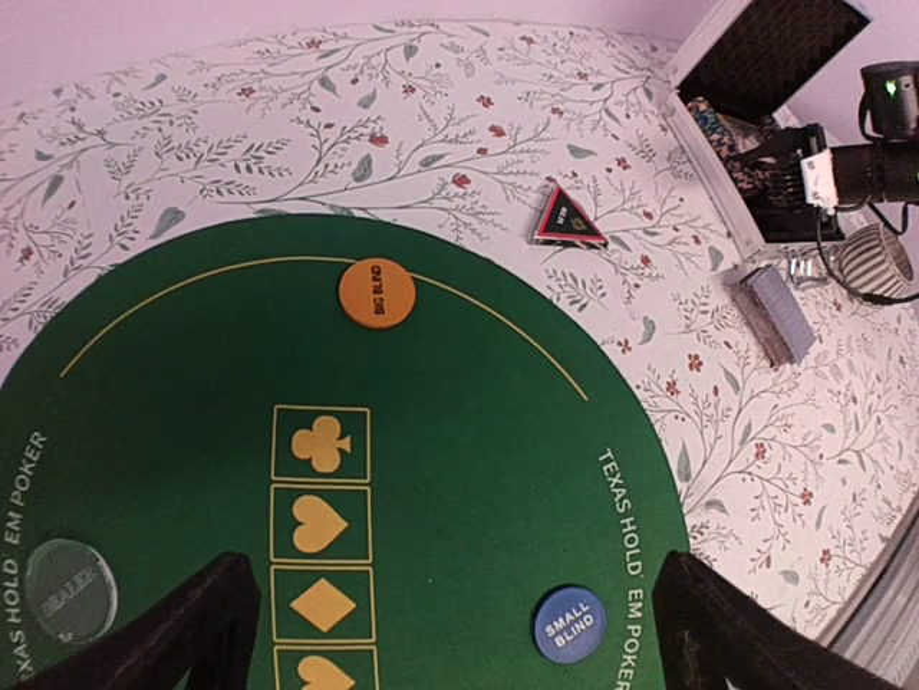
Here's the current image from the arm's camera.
1. Shifting my gaze from the orange disc located at (375, 288) to the blue disc located at (569, 624) in this shot, do my eyes move right or left?
right
2. Turn the image upside down: which of the blue disc located at (569, 624) or the orange disc located at (375, 288) would now appear higher?
the blue disc
